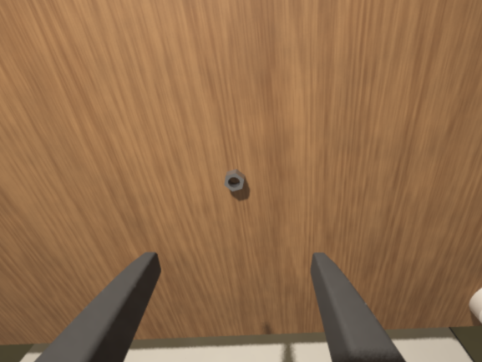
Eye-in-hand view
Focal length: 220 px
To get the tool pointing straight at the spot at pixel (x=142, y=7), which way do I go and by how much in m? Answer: 0.076 left, 0.147 up
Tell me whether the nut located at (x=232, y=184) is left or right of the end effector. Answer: left
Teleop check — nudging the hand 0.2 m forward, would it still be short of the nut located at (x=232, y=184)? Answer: No.
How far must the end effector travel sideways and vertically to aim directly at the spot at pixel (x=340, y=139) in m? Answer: 0.095 right, 0.041 up
